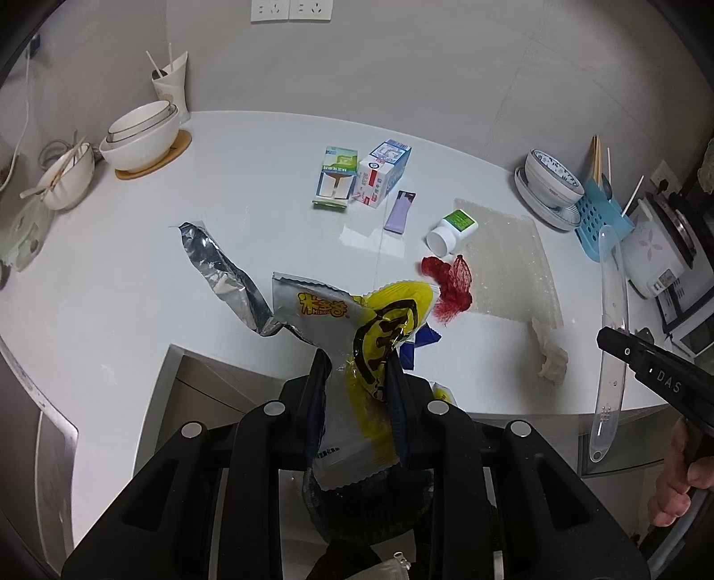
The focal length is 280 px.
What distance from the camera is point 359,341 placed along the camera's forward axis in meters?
0.113

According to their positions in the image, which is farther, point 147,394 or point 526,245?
point 526,245

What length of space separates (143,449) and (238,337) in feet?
0.564

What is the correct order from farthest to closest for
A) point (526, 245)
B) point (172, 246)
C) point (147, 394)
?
point (526, 245) → point (172, 246) → point (147, 394)

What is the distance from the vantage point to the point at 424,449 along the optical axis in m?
0.064

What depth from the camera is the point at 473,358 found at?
11.30 inches

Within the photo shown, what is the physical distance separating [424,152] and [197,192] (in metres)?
0.440

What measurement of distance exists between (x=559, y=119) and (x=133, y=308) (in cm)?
83.9

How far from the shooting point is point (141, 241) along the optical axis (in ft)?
0.989

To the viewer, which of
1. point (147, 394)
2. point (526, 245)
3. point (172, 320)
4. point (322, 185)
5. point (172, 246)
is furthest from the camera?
point (526, 245)

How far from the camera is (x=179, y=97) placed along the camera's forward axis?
427 mm

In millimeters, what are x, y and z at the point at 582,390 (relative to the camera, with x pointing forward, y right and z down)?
(281, 334, 142)

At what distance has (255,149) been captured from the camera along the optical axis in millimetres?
436

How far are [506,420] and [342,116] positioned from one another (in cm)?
64.0

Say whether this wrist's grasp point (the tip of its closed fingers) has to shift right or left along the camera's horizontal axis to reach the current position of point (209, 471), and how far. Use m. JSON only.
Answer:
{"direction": "left", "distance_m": 0.040}

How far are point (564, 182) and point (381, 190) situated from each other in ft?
1.278

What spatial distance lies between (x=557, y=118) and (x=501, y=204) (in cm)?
27.7

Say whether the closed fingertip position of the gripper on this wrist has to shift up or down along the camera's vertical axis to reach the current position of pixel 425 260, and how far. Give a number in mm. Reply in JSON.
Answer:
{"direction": "up", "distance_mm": 74}

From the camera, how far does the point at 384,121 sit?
0.520m

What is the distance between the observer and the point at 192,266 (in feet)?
0.966

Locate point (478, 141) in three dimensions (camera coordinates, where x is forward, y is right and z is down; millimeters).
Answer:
(509, 280, -344)

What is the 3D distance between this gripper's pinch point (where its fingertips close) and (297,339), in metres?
0.152

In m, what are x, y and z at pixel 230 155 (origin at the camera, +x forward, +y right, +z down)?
(0.419, -0.225, -0.250)

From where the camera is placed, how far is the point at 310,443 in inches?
2.74

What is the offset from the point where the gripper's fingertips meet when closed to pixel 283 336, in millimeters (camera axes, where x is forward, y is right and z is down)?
(140, -72, 8)

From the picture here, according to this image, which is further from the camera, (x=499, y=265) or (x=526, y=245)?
(x=526, y=245)
